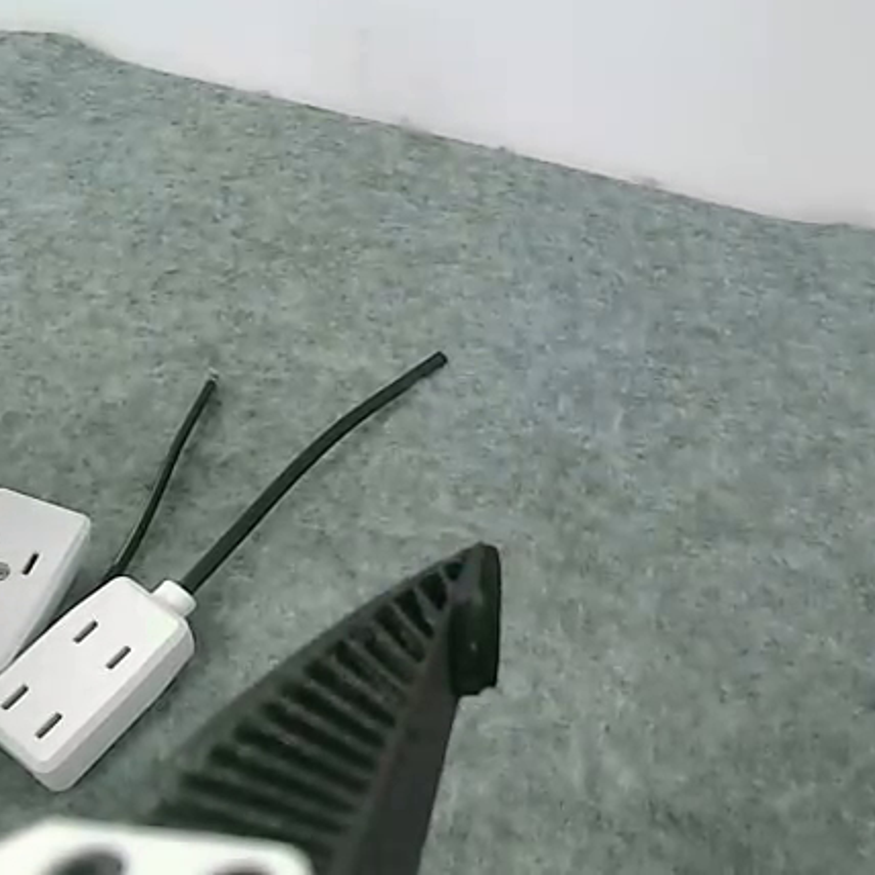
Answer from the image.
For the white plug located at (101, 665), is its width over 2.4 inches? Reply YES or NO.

NO

